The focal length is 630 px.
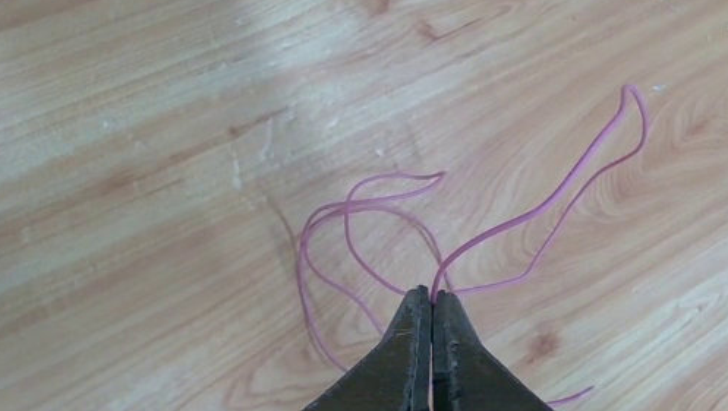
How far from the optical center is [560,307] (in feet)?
0.880

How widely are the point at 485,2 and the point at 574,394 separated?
17.7cm

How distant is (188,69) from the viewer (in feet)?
0.653

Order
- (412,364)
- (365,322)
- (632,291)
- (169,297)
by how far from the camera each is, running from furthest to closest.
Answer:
(632,291)
(365,322)
(169,297)
(412,364)

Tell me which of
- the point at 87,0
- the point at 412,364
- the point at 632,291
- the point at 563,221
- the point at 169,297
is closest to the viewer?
the point at 412,364

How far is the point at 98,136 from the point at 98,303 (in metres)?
0.050

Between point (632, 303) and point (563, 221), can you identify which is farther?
point (632, 303)

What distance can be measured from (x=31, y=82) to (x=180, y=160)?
43 mm

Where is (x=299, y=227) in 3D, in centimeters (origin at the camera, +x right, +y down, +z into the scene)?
(-2.1, 0.8, 21.9)

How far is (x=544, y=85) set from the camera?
0.248 metres

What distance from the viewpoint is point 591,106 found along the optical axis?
258 mm

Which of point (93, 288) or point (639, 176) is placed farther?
point (639, 176)

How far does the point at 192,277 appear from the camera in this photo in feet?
0.684

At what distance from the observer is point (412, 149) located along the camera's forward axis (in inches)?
9.07

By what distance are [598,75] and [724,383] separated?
0.193m

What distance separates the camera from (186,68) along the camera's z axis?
19.9cm

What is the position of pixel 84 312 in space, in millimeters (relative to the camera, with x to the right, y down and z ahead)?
(-83, 32, 198)

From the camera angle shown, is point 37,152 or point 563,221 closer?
point 37,152

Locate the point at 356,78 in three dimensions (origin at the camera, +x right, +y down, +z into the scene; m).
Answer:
(-0.002, -0.043, 0.219)

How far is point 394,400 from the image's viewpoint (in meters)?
0.083

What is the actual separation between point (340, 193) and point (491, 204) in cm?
6.3

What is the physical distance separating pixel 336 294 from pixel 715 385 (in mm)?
229

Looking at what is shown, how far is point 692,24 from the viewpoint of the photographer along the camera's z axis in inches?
10.73
